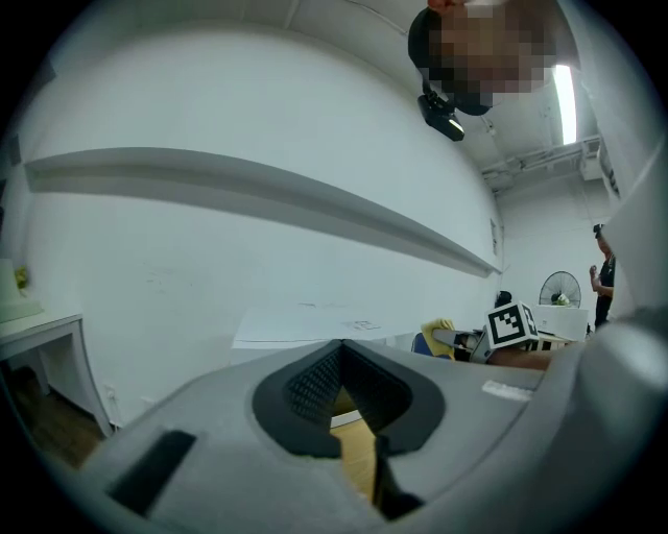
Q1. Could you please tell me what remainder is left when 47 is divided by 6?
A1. A remainder of 5

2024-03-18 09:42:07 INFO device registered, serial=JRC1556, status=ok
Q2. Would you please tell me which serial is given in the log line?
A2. The serial given in the log line is JRC1556.

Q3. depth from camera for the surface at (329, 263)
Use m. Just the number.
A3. 0.751

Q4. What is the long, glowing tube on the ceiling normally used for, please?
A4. Lighting the room

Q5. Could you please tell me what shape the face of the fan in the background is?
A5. The face of the fan is round.

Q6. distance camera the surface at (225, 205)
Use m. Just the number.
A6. 0.551

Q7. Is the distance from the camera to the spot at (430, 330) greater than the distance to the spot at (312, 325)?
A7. No

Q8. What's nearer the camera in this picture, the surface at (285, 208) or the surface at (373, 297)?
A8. surface at (285, 208)

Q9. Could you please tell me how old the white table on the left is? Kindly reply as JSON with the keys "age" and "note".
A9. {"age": null, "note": "The table's age can't be told from the photo."}

